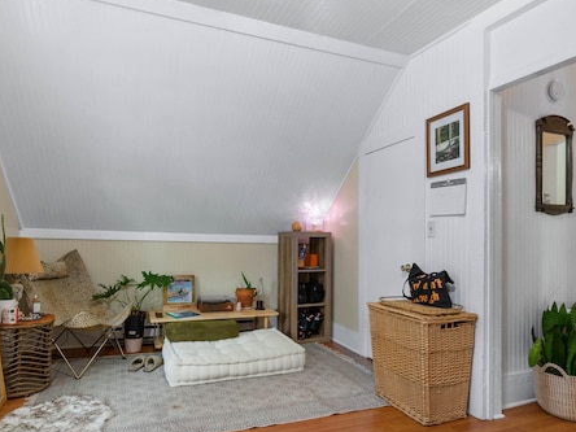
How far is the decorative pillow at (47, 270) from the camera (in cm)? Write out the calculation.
Edges: (28, 276), (68, 271)
True size ≈ 37.1 cm
Size in the image = sqrt((68 - 28)^2 + (276 - 271)^2) = 40 px
Focal length ≈ 370 px
Depth = focal length * true size / size in the image = 370 * 37.1 / 40 = 343.2 cm
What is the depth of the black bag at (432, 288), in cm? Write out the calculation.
Edges: (405, 280), (451, 291)
True size ≈ 31.4 cm
Size in the image = sqrt((451 - 405)^2 + (291 - 280)^2) = 47 px
Depth = focal length * true size / size in the image = 370 * 31.4 / 47 = 247.2 cm
